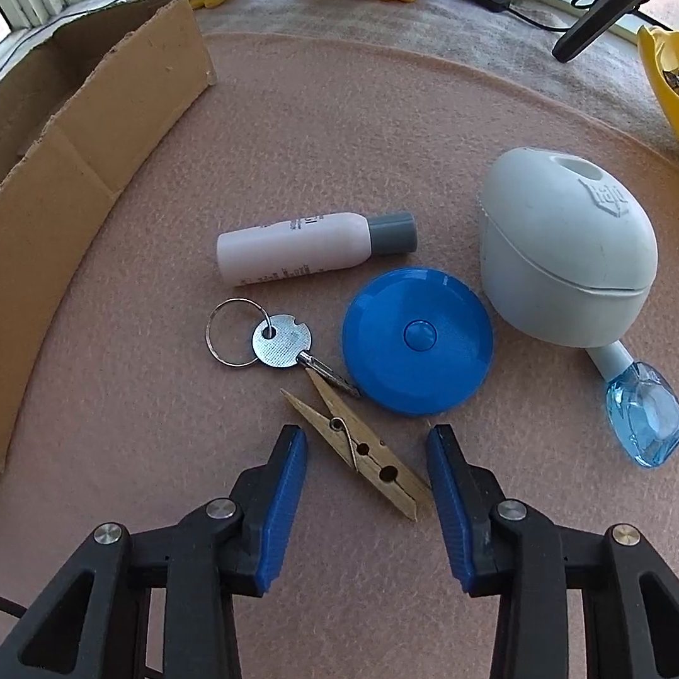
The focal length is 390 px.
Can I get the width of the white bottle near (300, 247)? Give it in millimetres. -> 20 mm.
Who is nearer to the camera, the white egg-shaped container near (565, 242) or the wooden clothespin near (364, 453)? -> The white egg-shaped container.
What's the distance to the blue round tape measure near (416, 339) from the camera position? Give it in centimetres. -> 12.2 cm.
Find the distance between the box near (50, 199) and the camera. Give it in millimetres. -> 112 mm.
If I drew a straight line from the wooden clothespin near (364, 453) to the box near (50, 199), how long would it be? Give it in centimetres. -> 15.8 cm.
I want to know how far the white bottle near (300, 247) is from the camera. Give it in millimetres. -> 129 mm.
